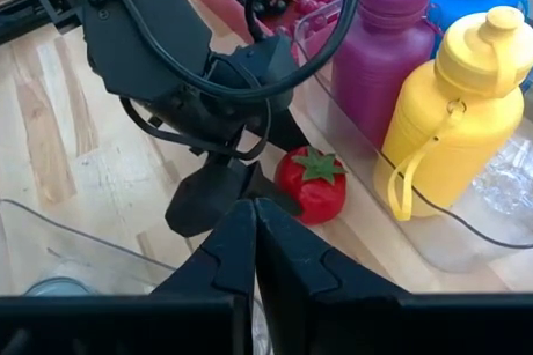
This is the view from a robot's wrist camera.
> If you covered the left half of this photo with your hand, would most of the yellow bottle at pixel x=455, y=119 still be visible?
Yes.
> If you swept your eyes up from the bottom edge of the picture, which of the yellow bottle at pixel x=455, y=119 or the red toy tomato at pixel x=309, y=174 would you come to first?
The red toy tomato.
